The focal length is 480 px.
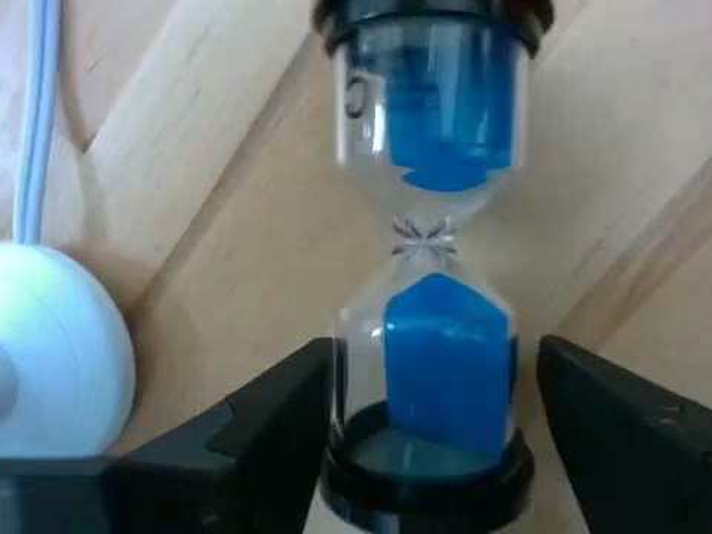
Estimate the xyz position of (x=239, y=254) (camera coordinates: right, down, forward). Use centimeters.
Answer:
(-3.1, -0.3, 13.3)

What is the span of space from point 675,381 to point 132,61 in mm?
162

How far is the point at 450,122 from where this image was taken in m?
0.081

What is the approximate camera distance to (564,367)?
0.089 meters

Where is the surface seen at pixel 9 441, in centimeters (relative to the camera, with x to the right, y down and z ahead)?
(-9.7, 4.9, 14.2)

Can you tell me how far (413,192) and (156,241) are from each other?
0.085 meters

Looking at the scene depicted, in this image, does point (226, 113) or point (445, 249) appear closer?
point (445, 249)

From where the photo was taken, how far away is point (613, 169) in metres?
0.105

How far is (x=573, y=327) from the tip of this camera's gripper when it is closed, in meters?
0.033

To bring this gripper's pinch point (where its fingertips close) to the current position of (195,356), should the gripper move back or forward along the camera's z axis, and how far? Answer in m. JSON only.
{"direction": "forward", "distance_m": 0.032}

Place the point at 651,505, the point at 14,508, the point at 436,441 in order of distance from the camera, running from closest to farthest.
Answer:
the point at 14,508
the point at 651,505
the point at 436,441

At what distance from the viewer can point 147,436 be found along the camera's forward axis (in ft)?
0.485

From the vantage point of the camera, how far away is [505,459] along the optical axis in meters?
0.087

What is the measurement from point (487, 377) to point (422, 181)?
3.7 centimetres

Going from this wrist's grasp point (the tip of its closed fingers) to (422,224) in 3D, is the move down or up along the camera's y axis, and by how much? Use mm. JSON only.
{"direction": "up", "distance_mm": 28}

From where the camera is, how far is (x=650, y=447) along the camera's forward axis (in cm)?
6.4

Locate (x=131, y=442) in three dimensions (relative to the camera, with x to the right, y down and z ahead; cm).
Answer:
(-6.7, 5.3, 14.9)

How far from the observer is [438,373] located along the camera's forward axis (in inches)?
3.29

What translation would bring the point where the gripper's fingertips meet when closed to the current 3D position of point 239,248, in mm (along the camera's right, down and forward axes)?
(-50, -25, 25)

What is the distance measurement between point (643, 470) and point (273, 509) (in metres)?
0.053

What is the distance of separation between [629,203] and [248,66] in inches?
3.96

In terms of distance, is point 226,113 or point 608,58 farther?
point 226,113

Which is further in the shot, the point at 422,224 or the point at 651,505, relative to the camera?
the point at 422,224

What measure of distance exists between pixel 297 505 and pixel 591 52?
0.111 m

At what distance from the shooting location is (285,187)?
12.8 cm

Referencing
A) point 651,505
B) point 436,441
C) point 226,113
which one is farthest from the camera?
point 226,113

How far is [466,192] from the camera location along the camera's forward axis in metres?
0.087
